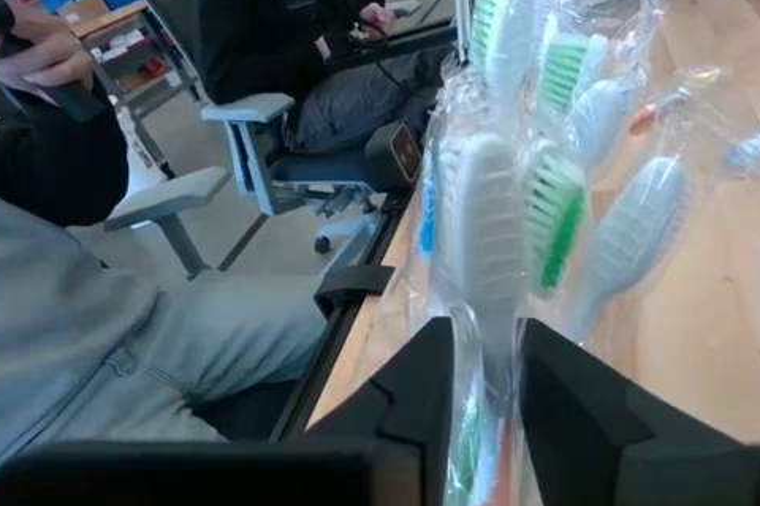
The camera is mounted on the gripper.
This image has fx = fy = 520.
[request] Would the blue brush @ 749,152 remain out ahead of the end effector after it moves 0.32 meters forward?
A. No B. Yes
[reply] A. No
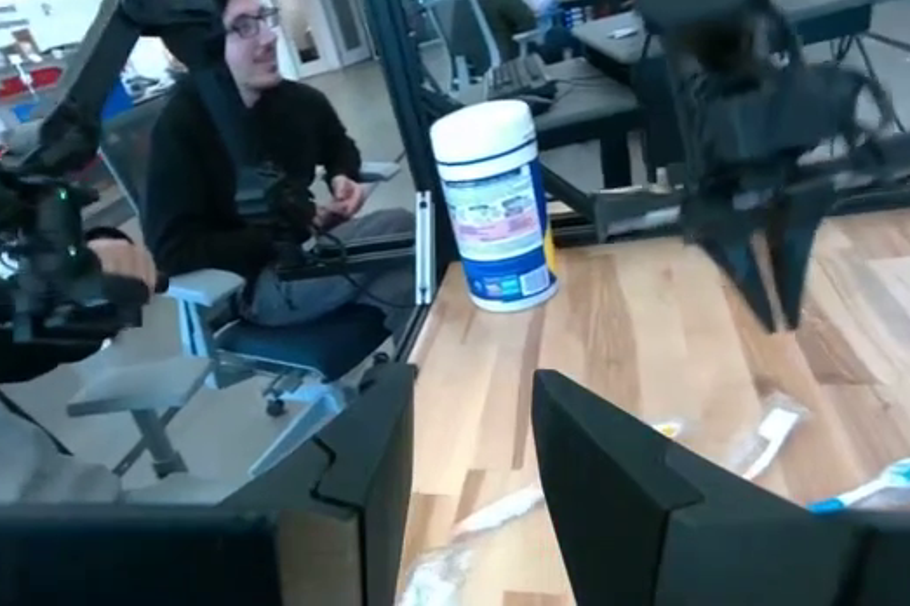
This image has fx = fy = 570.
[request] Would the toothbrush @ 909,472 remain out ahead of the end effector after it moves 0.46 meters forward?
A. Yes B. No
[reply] B. No
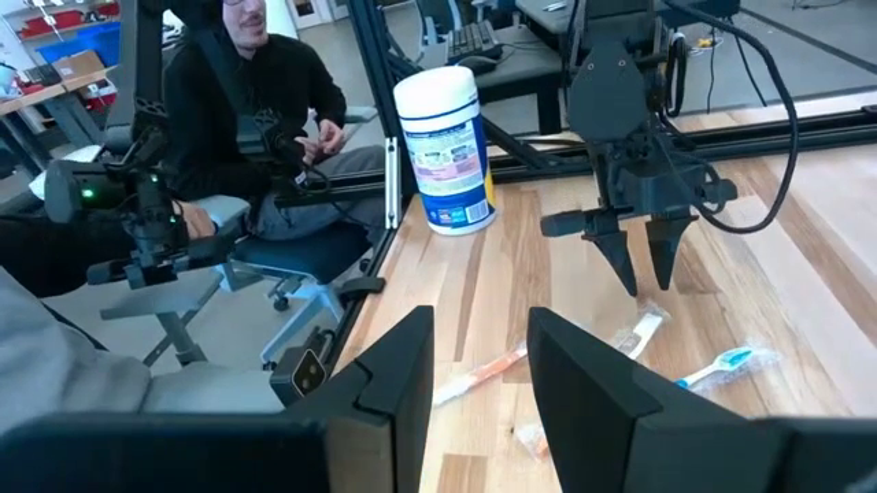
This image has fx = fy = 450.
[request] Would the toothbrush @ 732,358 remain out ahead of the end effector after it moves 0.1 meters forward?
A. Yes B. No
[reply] A. Yes
